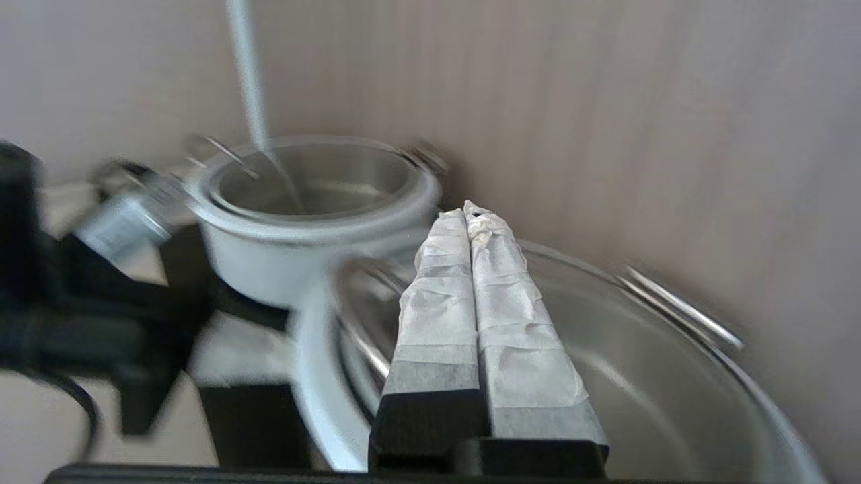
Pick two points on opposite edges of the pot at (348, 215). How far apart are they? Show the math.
True size ≈ 30.3 cm
Opposite edges: (202, 231), (434, 206)
Size in pixels = √((434 − 202)² + (231 − 206)²) = 233 px
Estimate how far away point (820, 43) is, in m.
0.314
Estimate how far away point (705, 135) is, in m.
0.392
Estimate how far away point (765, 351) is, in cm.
39.1
